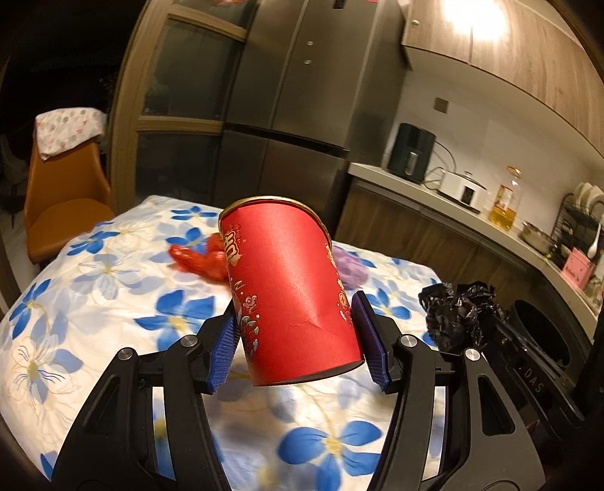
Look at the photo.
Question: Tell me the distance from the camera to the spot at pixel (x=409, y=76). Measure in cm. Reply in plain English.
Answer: Looks like 106.4 centimetres.

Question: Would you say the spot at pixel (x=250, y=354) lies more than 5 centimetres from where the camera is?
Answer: yep

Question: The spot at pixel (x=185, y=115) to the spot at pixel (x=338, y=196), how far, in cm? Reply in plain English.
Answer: Roughly 89.1 centimetres.

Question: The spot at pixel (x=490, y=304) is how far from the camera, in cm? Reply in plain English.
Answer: I'd estimate 14.9 centimetres.

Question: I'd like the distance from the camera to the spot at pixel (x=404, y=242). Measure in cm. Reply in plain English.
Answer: It's 88.4 centimetres away.

